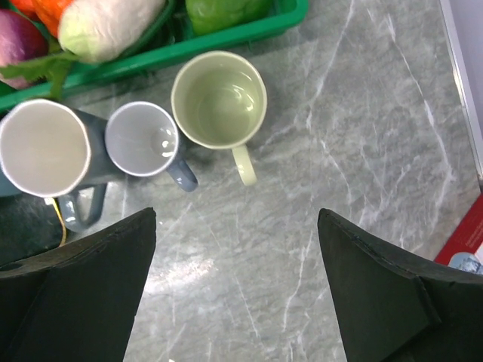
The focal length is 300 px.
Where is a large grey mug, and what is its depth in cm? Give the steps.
Location: (54, 156)
Endpoints: (31, 194), (93, 115)
Apparent size = sqrt((93 - 31)^2 + (194 - 115)^2) = 100 px
True size: about 8.7 cm
Depth = focal length * true size / apparent size = 300 * 8.7 / 100 = 26.1 cm
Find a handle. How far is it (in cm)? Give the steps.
Location: (240, 152)
Endpoints: (238, 146), (251, 185)
Apparent size = sqrt((251 - 238)^2 + (185 - 146)^2) = 41 px
True size: about 3.9 cm
Depth = focal length * true size / apparent size = 300 * 3.9 / 41 = 28.5 cm
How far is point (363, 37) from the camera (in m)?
0.347
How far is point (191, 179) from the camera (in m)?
0.298
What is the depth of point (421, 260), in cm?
8.4
